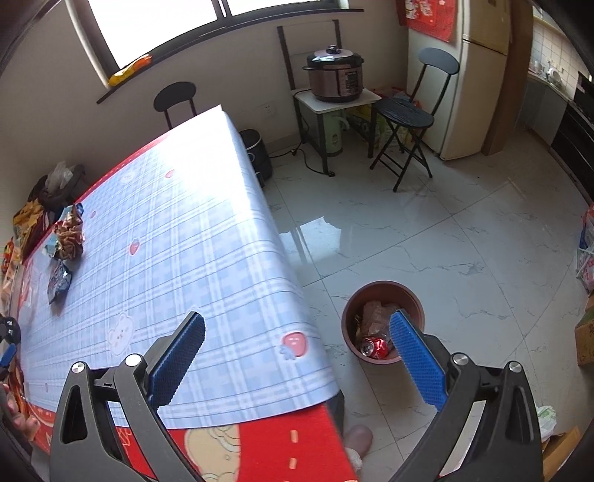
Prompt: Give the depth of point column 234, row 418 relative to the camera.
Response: 16.3 cm

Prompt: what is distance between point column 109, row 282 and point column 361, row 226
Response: 102.6 cm

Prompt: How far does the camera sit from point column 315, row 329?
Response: 22.3 cm

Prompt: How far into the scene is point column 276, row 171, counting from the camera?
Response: 137.2 cm

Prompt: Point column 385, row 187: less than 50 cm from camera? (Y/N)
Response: N

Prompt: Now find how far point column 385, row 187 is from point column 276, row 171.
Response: 66.6 cm

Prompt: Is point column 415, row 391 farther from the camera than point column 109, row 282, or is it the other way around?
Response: point column 415, row 391

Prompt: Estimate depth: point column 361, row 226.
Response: 107.9 cm

